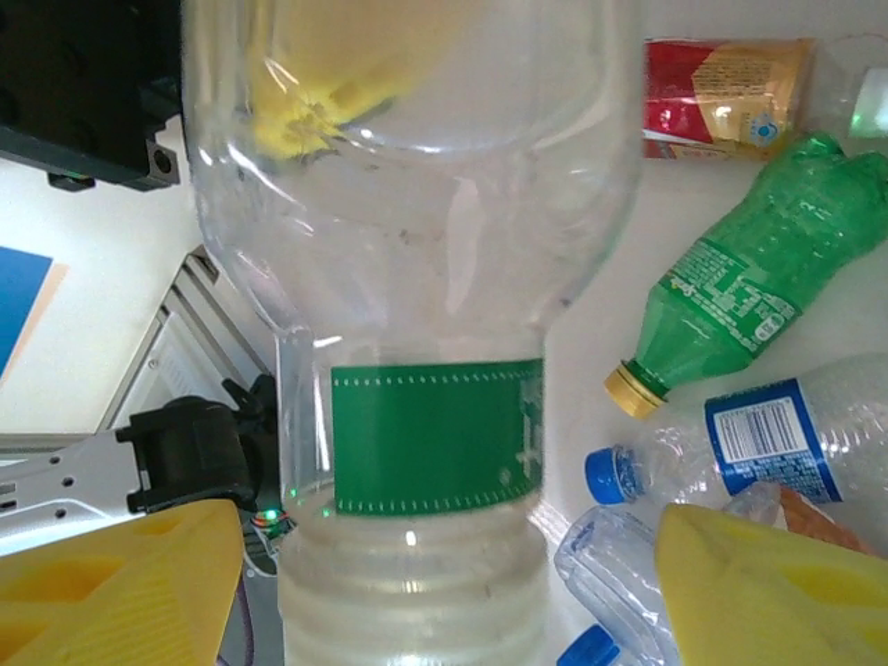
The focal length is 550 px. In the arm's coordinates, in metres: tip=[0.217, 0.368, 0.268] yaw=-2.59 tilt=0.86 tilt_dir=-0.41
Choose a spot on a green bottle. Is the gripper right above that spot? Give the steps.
Green bottle: pixel (756, 271)
Spot straight below the gripper: (680, 477)
Gap right in the picture: about 0.042 m
Gap up in the picture: about 0.094 m
Picture right, in the arm's axes = (cos(yaw), sin(yaw)) = (cos(-2.59), sin(-2.59)) = (-0.852, -0.524)
Picture up, in the arm's axes = (-sin(yaw), cos(yaw)) = (0.524, -0.852)
Move = gap right * picture right + gap up * picture up = 0.042 * (-0.852, -0.524) + 0.094 * (0.524, -0.852) = (0.013, -0.102) m
New position = tip + move = (0.217, 0.368) + (0.013, -0.102) = (0.230, 0.266) m
Distance to move = sqrt(0.013^2 + (-0.102)^2) = 0.103 m
Lined up (within 0.02 m)? 0.103 >= 0.02, so no
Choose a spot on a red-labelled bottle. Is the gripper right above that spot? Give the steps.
Red-labelled bottle: pixel (722, 90)
Spot straight below the gripper: (680, 477)
Gap right in the picture: about 0.036 m
Gap up in the picture: about 0.188 m
Picture right, in the arm's axes = (cos(yaw), sin(yaw)) = (cos(-2.59), sin(-2.59)) = (-0.852, -0.524)
Picture up, in the arm's axes = (-sin(yaw), cos(yaw)) = (0.524, -0.852)
Move = gap right * picture right + gap up * picture up = 0.036 * (-0.852, -0.524) + 0.188 * (0.524, -0.852) = (0.068, -0.179) m
New position = tip + move = (0.217, 0.368) + (0.068, -0.179) = (0.285, 0.189) m
Distance to move = sqrt(0.068^2 + (-0.179)^2) = 0.191 m
Lined up (within 0.02 m)? 0.191 >= 0.02, so no
